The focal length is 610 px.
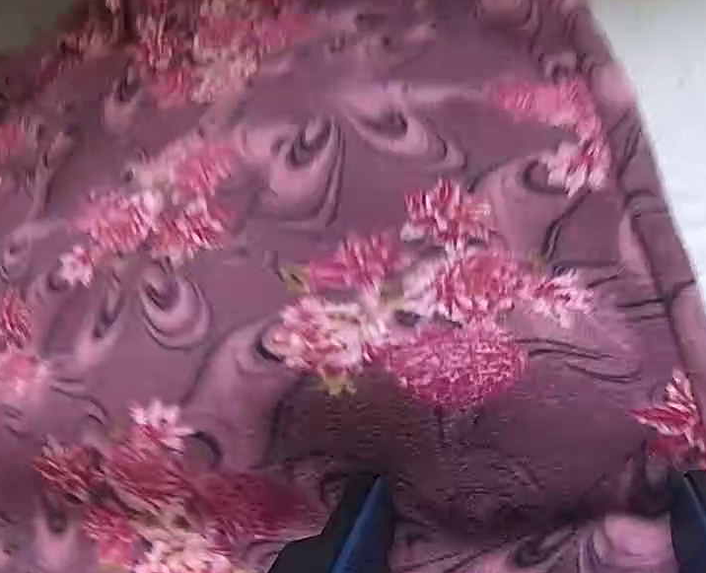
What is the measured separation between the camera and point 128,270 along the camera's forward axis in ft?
0.60

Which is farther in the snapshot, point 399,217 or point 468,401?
point 399,217

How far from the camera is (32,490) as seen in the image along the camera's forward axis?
0.15m

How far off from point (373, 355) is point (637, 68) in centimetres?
12.6

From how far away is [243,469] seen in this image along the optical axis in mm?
136

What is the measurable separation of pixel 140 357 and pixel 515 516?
106 mm

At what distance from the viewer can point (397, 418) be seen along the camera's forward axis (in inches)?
4.96

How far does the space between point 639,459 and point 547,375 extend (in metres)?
0.03

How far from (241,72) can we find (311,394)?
0.460 ft

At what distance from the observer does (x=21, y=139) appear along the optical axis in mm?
253

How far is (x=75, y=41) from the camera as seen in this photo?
0.26 m

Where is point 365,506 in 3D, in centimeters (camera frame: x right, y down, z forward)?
(0.1, 4.0, 10.8)

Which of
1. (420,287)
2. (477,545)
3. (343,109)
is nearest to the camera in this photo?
(477,545)

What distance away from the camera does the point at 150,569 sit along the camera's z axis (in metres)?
0.14

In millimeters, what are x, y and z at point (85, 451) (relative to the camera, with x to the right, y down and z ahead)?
(-74, 41, 149)

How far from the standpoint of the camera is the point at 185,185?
0.20 meters

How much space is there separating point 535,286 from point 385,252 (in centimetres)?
3.9

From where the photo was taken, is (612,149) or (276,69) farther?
(276,69)

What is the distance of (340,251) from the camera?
15.9cm

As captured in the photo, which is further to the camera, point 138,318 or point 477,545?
point 138,318

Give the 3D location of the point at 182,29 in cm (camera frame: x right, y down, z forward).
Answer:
(-7.8, -10.6, 23.7)

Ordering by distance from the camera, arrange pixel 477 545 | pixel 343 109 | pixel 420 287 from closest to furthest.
pixel 477 545, pixel 420 287, pixel 343 109

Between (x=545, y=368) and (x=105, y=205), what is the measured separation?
0.532 feet
